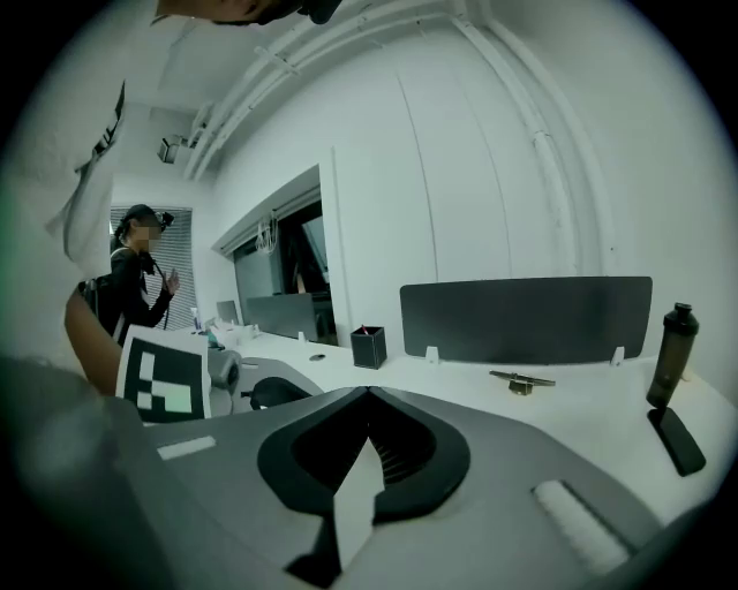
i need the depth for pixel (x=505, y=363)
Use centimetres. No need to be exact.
40 cm
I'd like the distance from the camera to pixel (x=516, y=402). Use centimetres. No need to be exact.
27 cm
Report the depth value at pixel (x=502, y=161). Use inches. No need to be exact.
19 in
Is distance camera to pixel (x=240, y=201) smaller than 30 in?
no
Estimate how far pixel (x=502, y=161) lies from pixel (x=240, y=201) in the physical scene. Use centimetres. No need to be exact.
191 cm
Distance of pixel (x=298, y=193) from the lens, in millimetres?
1077 mm
